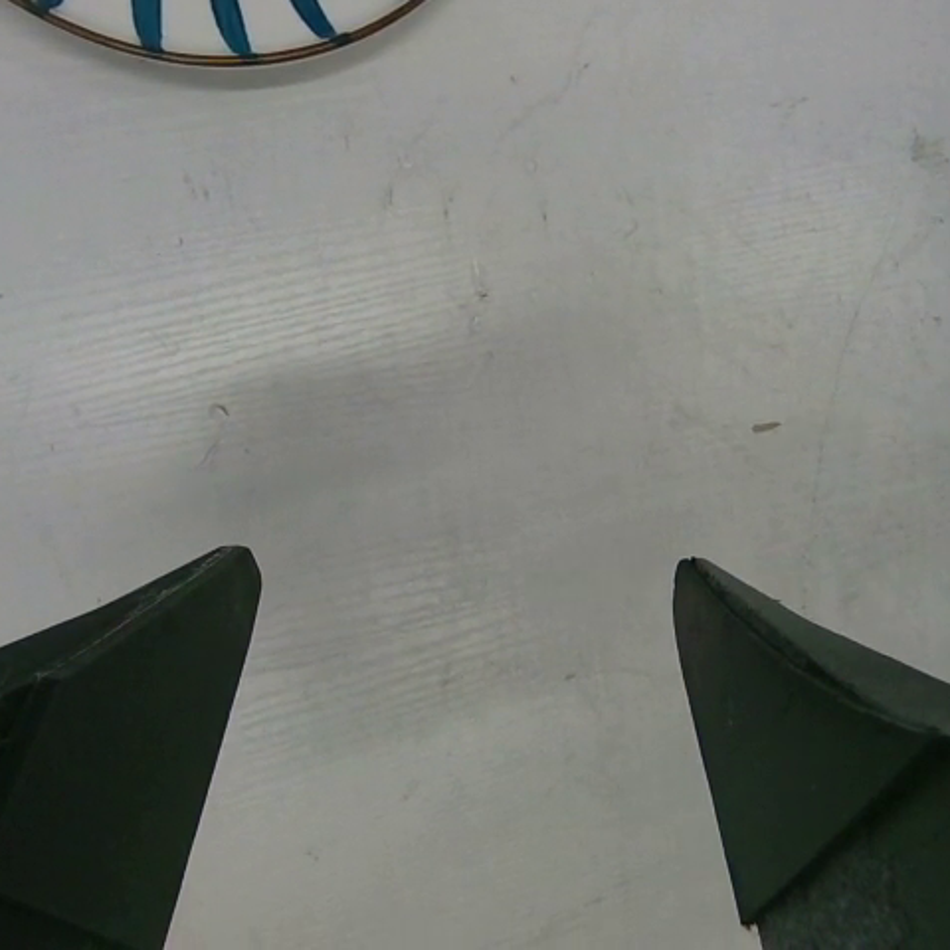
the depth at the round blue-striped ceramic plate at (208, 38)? 0.230 metres
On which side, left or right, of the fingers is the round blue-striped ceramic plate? left
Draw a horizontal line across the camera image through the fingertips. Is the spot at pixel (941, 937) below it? yes
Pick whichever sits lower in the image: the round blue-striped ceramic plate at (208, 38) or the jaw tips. the jaw tips
